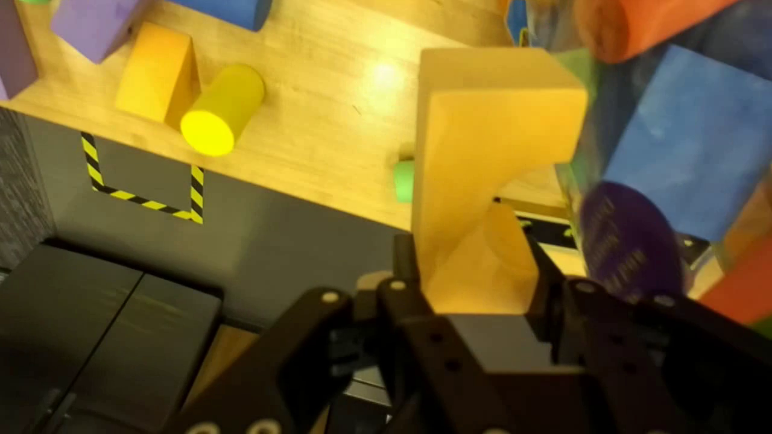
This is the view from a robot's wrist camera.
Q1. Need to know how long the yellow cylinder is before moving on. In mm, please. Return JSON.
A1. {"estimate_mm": 79}

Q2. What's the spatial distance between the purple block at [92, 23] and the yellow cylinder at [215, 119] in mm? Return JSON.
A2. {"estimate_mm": 105}

